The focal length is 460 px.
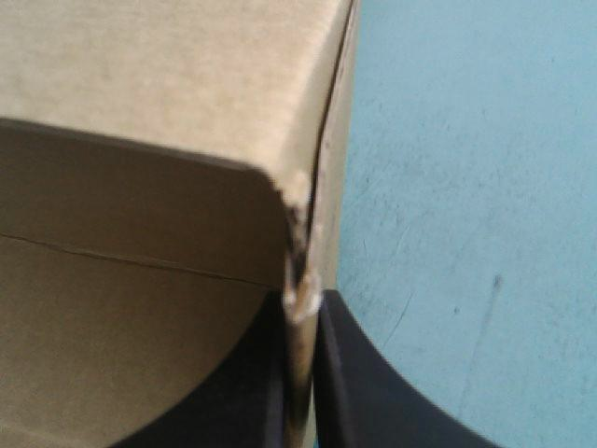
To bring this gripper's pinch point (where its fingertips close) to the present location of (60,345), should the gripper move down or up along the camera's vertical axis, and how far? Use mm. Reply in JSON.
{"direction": "down", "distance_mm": 36}

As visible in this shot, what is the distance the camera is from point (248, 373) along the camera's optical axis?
80 mm

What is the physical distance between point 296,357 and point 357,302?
23.6cm

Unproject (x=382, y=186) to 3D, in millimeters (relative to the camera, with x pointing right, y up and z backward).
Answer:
(66, 13, -357)

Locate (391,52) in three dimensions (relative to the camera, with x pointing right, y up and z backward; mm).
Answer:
(82, 132, -407)

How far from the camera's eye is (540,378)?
305 millimetres

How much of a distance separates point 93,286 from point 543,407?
0.282m

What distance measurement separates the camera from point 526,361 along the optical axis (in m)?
0.308

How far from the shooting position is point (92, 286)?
23.1cm

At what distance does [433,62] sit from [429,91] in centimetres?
3.2

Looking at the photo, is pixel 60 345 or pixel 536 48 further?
pixel 536 48

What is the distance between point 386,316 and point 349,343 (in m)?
0.238

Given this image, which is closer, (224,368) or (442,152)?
(224,368)

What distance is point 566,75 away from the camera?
1.311 feet

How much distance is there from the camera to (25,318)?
22.3 centimetres

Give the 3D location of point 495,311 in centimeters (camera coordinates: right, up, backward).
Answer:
(13.7, -7.5, -32.1)

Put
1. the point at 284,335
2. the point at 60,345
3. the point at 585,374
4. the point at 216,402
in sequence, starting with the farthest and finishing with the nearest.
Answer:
the point at 585,374, the point at 60,345, the point at 284,335, the point at 216,402

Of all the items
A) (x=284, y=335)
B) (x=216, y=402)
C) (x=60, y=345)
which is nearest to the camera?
(x=216, y=402)

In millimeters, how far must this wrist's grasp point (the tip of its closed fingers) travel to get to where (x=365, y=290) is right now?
210

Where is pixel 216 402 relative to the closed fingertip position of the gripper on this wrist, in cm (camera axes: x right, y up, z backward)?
(-1.4, 0.2, 5.2)

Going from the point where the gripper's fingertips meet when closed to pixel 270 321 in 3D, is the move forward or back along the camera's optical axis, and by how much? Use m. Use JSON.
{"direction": "back", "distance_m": 0.022}

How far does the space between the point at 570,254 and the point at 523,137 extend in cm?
9.8

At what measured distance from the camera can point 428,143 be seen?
0.371m

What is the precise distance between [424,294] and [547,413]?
103mm

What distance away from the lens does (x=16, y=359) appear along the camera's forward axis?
216 millimetres

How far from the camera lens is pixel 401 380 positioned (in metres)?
0.078

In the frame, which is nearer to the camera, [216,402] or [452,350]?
[216,402]
